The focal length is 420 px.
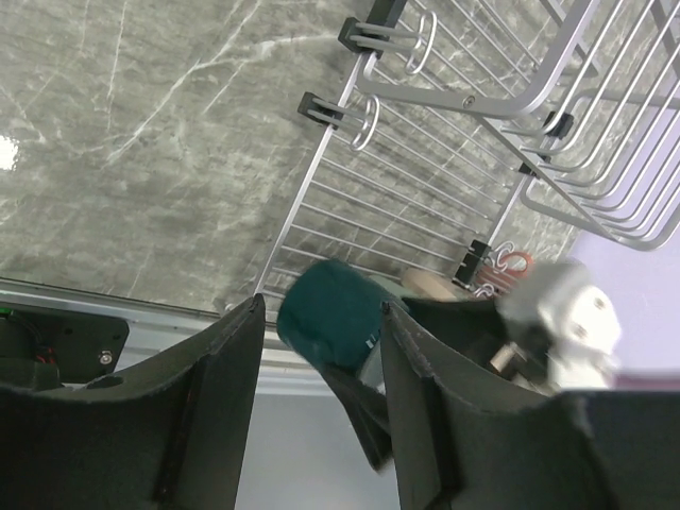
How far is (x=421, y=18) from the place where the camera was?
0.43 metres

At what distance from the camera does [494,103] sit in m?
0.23

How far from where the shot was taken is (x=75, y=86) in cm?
30.8

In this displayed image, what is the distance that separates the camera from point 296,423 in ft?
1.92

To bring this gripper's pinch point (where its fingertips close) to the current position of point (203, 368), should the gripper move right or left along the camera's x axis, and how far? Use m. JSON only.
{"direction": "left", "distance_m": 0.022}

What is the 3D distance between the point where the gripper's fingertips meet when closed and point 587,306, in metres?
0.12

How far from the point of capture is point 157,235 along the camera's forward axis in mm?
384

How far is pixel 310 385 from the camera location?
571 mm

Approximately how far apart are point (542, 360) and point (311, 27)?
13.61 inches

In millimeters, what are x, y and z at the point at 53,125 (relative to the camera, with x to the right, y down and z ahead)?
(-215, -100, 311)

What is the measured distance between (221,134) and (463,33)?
1.000 ft

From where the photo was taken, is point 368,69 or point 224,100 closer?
point 368,69

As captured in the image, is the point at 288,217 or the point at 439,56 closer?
the point at 288,217

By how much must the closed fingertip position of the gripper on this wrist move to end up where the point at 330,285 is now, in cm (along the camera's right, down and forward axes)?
(0.0, 0.4, 17.9)

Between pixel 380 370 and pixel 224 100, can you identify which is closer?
pixel 380 370

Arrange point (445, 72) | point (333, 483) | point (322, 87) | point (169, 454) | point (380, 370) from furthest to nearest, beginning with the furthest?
1. point (333, 483)
2. point (445, 72)
3. point (322, 87)
4. point (380, 370)
5. point (169, 454)

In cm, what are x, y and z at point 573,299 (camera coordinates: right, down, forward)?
(10.1, 1.8, 17.7)

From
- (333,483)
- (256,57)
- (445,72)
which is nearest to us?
(256,57)

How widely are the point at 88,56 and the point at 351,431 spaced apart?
1.946 ft

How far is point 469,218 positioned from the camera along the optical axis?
1.999 ft

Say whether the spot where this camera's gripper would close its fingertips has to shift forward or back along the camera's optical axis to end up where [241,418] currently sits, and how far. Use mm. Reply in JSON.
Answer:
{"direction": "back", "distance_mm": 32}

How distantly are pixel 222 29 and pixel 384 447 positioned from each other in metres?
0.35

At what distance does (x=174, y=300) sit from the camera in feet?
1.38

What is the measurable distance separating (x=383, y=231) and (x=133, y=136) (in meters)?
0.30

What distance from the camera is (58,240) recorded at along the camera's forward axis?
343 mm

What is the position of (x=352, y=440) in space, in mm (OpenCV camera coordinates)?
(22, 297, 674)

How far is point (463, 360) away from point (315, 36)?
377 mm
